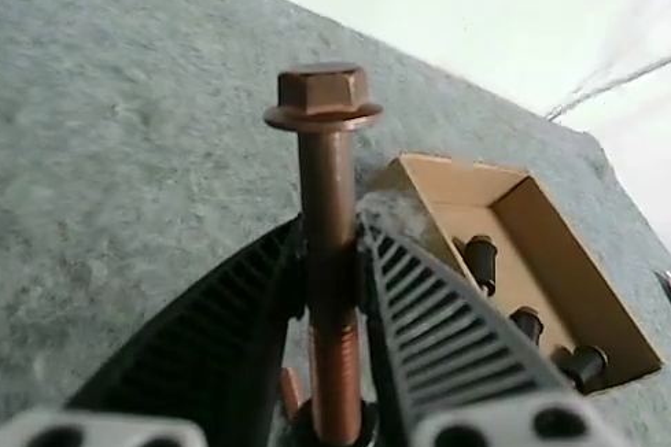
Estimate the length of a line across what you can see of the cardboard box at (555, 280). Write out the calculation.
Actual size: about 19.9 cm
Edge pixels: (413, 154), (655, 369)
Apparent size = sqrt((655 - 413)^2 + (369 - 154)^2) = 324 px
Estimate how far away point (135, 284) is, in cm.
23.6
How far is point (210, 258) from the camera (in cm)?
26.8
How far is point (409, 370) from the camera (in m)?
0.08
